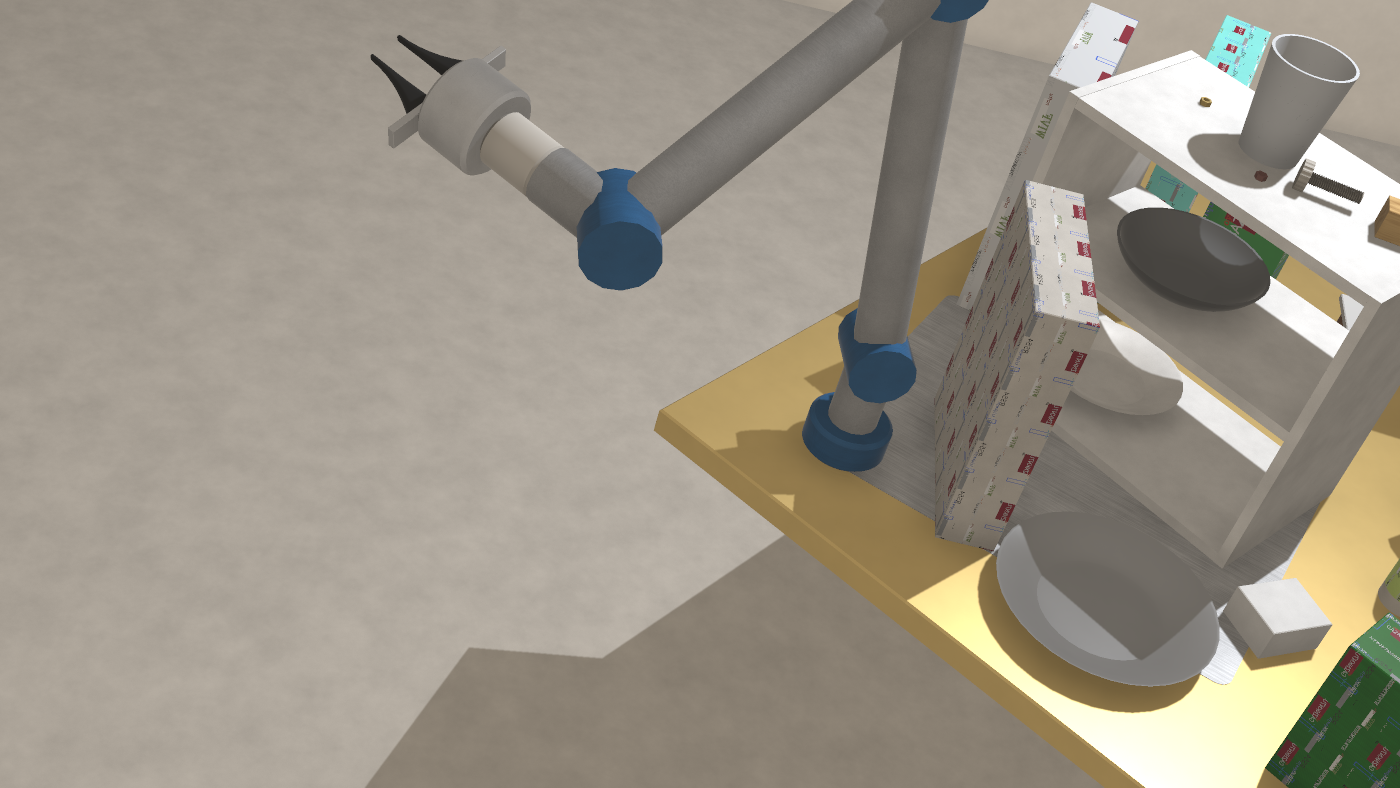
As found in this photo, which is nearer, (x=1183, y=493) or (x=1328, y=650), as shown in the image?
(x=1328, y=650)

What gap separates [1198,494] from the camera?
1715 mm

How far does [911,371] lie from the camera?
5.149ft

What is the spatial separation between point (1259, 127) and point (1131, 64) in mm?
2707

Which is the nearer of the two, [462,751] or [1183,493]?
[1183,493]

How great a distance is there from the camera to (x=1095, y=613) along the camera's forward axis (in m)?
1.56

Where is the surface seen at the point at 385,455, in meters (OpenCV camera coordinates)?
(-0.478, 0.094, 2.686)

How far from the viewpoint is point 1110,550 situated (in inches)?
63.92

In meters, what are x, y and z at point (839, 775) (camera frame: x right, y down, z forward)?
(0.191, 0.522, 2.417)

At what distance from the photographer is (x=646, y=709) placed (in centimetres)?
242.7

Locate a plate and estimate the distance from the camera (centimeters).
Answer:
[1128,373], 183.6 centimeters

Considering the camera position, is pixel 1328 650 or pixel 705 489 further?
pixel 705 489

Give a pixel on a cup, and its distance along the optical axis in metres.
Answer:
[1295,99], 1.542 metres

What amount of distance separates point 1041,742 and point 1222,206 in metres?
1.21

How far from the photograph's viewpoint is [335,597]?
8.047 ft

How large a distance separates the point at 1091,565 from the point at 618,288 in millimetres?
582

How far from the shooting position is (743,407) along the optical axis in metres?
1.68

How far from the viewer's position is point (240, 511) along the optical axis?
2533 mm

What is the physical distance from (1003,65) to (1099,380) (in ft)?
8.04
